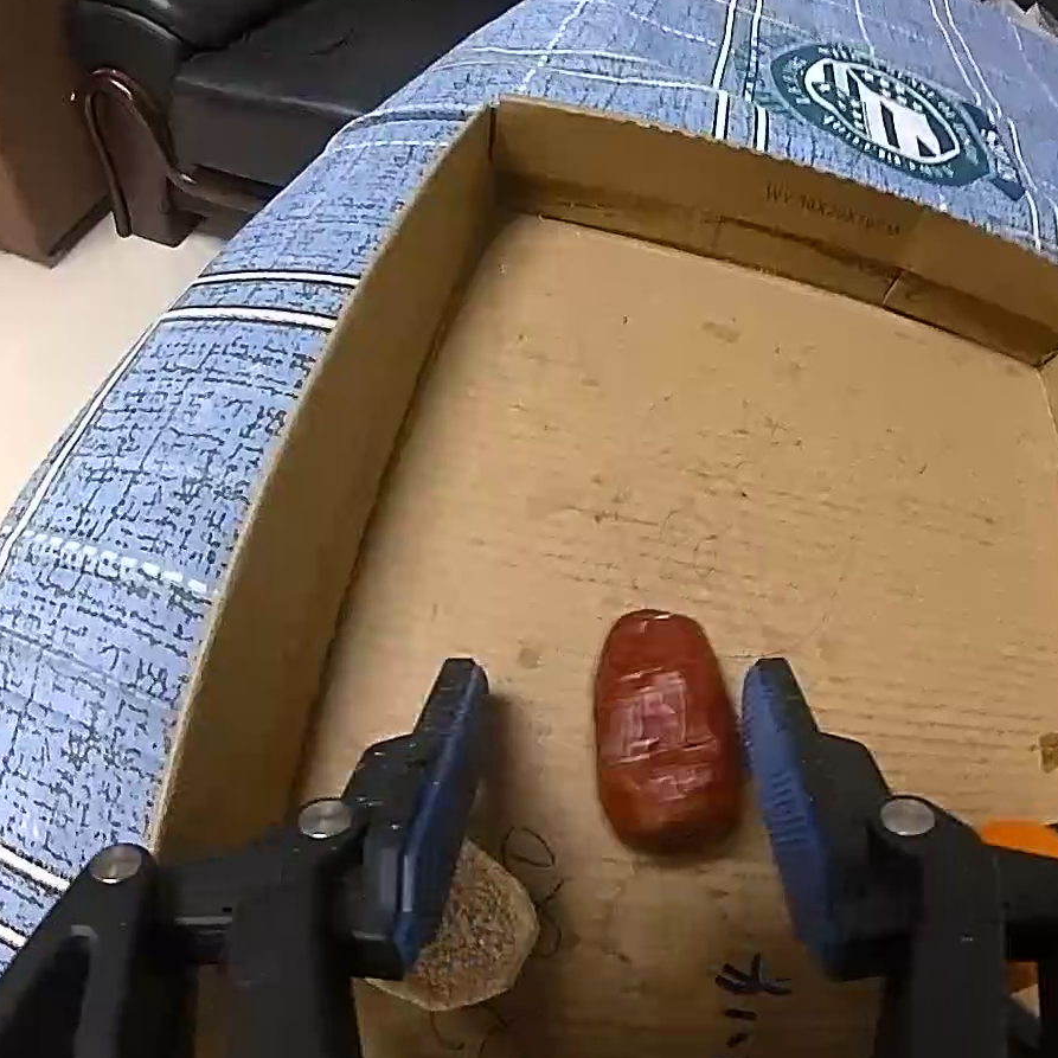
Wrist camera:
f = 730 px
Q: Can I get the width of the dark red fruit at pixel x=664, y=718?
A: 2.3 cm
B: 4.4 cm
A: A
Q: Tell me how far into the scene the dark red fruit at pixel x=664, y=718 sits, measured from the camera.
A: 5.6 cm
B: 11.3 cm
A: B
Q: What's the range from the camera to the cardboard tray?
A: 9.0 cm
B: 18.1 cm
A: B
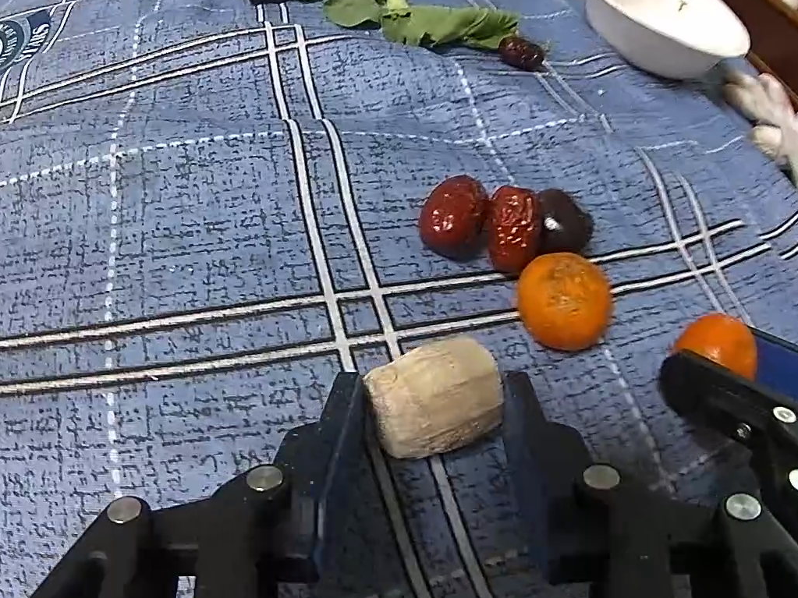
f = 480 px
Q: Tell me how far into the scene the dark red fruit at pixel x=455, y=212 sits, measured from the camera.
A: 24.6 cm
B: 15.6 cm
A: B
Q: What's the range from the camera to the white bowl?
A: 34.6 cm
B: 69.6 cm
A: A
